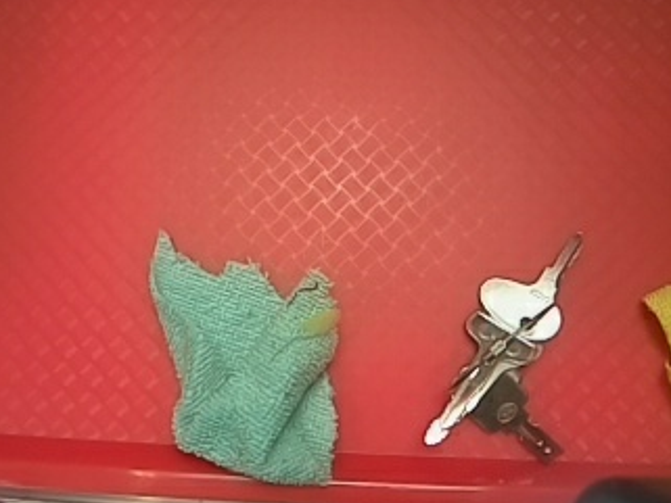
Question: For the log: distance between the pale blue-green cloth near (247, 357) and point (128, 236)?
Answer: The distance is about 7.6 centimetres.

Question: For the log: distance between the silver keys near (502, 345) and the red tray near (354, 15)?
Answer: The distance is about 15.5 centimetres.

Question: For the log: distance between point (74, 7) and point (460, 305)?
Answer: The distance is about 21.4 centimetres.

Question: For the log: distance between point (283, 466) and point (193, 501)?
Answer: The distance is about 4.7 centimetres.

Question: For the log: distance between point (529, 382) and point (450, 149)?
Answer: The distance is about 10.3 centimetres.

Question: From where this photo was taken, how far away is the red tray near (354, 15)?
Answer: It's 30.7 centimetres away.

